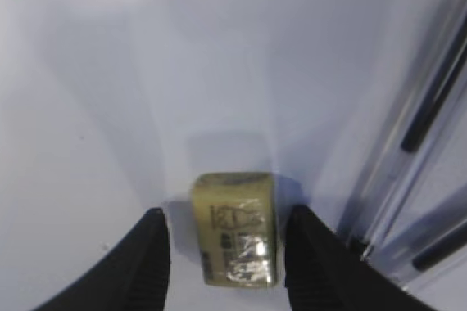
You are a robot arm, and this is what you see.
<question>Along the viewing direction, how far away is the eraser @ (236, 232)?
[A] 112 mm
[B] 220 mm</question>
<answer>A</answer>
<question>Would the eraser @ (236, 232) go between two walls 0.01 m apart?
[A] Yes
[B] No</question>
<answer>B</answer>
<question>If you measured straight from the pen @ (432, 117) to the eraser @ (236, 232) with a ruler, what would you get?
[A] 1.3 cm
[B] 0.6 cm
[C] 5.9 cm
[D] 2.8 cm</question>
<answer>C</answer>
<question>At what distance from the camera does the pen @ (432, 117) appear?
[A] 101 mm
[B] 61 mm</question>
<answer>A</answer>
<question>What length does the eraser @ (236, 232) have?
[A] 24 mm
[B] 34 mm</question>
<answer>B</answer>
